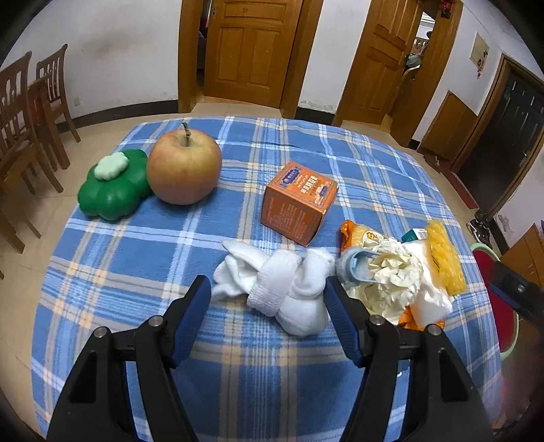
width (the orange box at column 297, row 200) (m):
0.048
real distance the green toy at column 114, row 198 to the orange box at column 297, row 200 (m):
0.158
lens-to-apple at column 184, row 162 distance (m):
0.145
